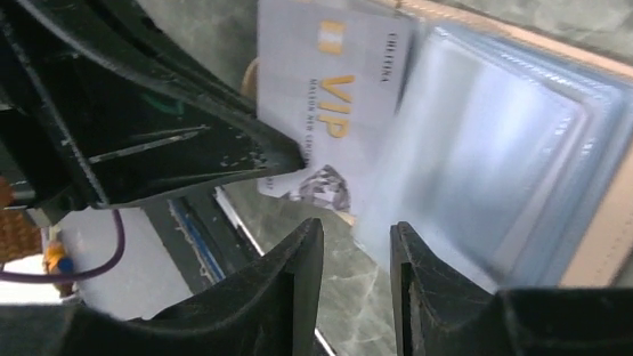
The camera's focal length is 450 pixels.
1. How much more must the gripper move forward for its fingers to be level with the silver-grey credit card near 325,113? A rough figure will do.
approx. 5 centimeters
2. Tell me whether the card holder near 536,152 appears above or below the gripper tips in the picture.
above
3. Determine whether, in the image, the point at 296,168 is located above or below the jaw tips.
above
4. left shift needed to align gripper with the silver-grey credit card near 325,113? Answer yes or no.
yes
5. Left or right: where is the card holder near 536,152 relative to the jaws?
right
